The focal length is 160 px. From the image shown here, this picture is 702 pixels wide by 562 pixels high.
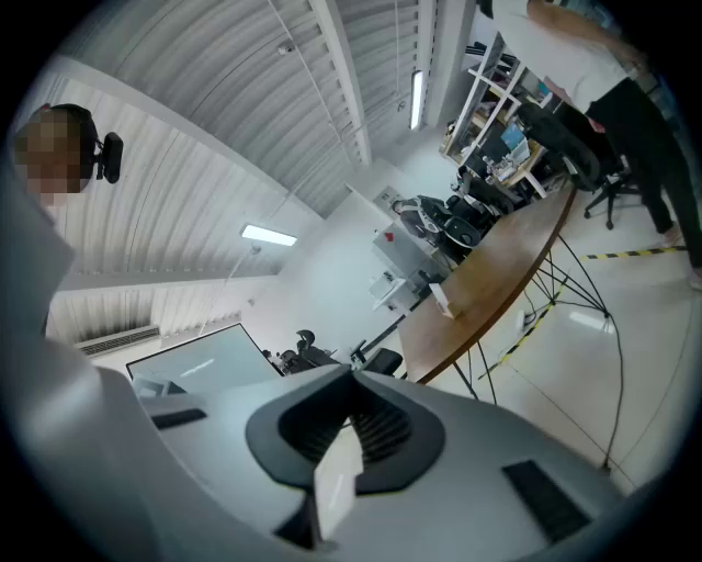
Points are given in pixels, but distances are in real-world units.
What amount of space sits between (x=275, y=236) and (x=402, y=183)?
255.7cm

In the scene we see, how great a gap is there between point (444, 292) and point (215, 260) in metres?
2.986

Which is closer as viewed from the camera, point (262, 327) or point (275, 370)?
point (275, 370)

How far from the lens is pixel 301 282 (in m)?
3.680

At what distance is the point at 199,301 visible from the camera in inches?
95.42

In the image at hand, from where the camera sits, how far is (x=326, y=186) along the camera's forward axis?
2.922m

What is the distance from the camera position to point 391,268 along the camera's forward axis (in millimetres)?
3010

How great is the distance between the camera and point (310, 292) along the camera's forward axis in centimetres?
363.0

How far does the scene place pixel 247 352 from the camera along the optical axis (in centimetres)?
152.0

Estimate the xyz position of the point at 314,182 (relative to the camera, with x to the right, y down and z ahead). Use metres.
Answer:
(-0.629, -1.671, 2.617)

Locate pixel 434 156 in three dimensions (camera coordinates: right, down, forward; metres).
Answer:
(1.874, -2.711, 2.946)

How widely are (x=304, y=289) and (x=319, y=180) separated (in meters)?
2.276

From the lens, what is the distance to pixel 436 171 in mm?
2953

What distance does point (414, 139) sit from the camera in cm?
303.6

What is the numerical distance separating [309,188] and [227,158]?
5.408 ft

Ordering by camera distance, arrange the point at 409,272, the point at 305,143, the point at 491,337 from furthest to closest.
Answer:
the point at 409,272 > the point at 305,143 > the point at 491,337

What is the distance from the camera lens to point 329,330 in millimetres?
3561

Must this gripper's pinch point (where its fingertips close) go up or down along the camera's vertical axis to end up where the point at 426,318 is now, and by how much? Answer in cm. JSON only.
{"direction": "down", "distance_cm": 14.3}

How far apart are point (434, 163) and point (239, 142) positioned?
3.626 metres

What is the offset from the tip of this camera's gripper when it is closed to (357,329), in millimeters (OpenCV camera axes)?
(149, 1040, 3330)

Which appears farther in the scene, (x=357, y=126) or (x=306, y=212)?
(x=306, y=212)

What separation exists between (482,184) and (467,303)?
1763 millimetres

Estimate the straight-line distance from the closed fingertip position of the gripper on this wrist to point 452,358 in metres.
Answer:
0.463

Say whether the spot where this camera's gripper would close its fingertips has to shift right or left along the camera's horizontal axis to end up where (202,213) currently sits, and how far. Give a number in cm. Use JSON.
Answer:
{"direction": "left", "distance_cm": 172.3}

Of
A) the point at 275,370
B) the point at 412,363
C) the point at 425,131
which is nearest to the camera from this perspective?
the point at 412,363

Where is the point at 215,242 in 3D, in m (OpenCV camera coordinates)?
(-1.915, -0.520, 1.945)
